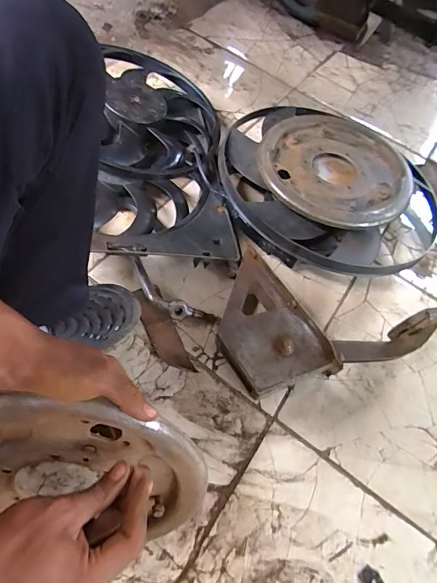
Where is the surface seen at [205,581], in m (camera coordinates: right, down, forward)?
(-0.018, 0.365, 0.521)

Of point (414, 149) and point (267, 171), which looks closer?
point (267, 171)

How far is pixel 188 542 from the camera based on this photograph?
0.537 metres

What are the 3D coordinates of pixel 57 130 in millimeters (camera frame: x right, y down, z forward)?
(-137, -138, 321)

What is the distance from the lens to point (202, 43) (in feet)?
3.384

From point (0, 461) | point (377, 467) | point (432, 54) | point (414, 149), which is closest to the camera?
point (0, 461)

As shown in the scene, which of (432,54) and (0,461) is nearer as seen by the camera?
(0,461)

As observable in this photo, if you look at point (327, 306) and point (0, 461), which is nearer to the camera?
point (0, 461)

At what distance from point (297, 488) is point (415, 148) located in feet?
2.712

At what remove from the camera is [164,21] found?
3.426ft

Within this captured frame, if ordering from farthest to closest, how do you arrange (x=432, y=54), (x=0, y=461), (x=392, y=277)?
(x=432, y=54), (x=392, y=277), (x=0, y=461)

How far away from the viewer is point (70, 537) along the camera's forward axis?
0.984 feet

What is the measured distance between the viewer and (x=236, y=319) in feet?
2.091

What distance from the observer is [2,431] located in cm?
35.0

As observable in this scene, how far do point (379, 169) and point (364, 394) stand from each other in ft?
1.355

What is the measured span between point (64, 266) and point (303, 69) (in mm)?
898

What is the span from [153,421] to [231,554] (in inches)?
12.03

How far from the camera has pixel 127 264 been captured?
703 mm

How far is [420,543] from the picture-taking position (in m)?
0.573

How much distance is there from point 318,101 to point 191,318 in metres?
0.689

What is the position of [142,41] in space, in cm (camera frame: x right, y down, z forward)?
(-21.1, -69.0, 103.0)

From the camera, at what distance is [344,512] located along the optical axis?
0.581m

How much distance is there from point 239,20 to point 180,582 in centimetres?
128.6
